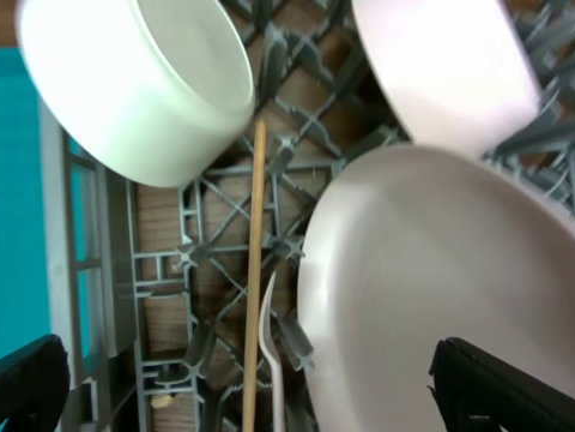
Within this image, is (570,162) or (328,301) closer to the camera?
(328,301)

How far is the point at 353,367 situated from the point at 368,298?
0.145ft

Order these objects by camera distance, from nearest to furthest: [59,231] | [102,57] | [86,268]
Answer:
1. [102,57]
2. [59,231]
3. [86,268]

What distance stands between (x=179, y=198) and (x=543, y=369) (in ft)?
0.70

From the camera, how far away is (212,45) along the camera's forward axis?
178mm

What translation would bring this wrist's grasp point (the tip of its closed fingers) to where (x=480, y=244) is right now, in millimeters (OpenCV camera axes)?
(80, -24, 55)

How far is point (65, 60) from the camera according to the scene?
0.14 m

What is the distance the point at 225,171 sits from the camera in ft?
0.84

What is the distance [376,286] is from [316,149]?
112 millimetres

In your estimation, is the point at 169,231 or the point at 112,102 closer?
the point at 112,102

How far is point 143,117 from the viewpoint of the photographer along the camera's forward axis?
0.15 meters

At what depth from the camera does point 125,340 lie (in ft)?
0.72

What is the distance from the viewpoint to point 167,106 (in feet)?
0.50

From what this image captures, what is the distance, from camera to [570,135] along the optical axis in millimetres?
218

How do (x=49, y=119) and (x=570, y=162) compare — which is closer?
(x=49, y=119)

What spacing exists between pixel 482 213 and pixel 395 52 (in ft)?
0.26

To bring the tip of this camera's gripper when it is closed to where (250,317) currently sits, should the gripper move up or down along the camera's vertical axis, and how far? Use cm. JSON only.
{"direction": "down", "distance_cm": 2.7}

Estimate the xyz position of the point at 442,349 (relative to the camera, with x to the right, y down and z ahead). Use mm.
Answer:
(36, 31, 95)

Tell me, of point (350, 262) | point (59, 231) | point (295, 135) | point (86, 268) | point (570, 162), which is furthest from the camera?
point (570, 162)

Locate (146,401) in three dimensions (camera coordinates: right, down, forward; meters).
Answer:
(-0.093, 0.122, 0.247)

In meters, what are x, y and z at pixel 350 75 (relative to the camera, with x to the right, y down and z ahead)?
(0.037, -0.085, 0.239)

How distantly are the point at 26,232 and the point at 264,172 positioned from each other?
0.564 ft

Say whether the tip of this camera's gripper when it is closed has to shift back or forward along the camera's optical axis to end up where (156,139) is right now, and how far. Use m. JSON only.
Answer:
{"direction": "forward", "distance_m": 0.065}

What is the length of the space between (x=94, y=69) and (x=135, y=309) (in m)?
0.16

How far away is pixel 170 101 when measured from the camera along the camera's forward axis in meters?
0.15

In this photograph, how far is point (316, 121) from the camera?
0.813ft

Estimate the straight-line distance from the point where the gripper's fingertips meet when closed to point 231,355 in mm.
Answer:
173
